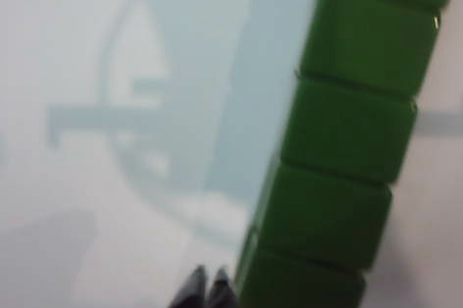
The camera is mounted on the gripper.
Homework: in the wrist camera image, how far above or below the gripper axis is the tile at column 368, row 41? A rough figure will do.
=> Up: 25 mm.
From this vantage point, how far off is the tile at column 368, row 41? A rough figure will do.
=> 156 mm.
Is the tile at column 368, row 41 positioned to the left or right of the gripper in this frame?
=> Right.
